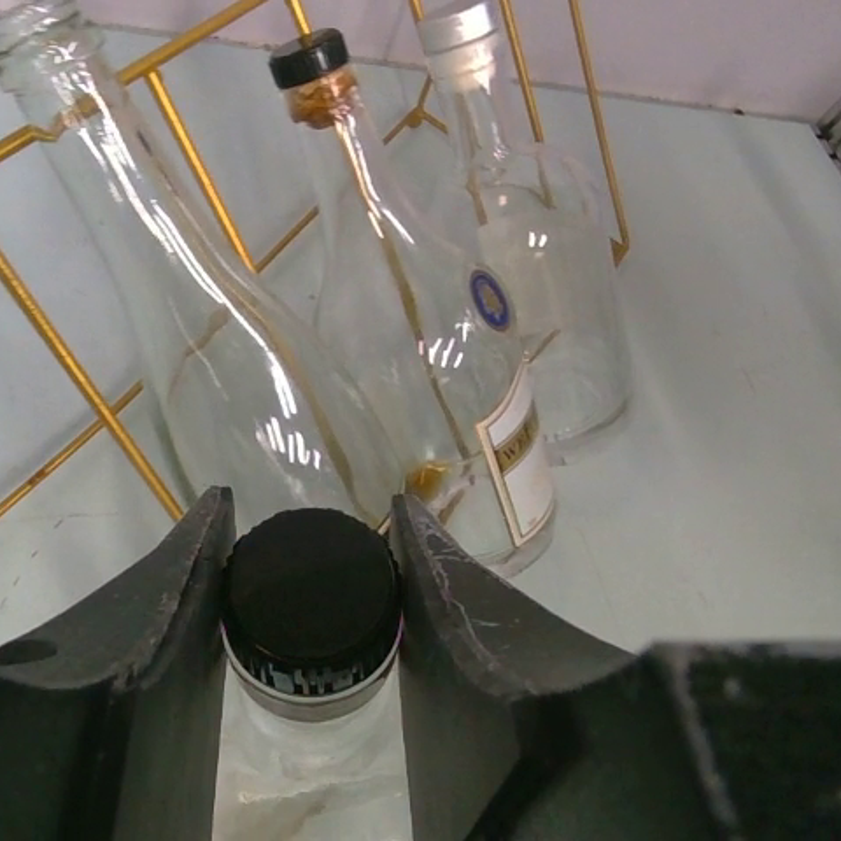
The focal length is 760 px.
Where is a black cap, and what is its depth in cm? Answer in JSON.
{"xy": [312, 603], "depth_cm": 11.4}
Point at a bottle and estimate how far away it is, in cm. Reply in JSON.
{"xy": [416, 323], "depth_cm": 30.4}
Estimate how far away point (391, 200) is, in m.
0.292
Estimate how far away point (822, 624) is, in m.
0.472
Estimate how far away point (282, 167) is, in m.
0.544
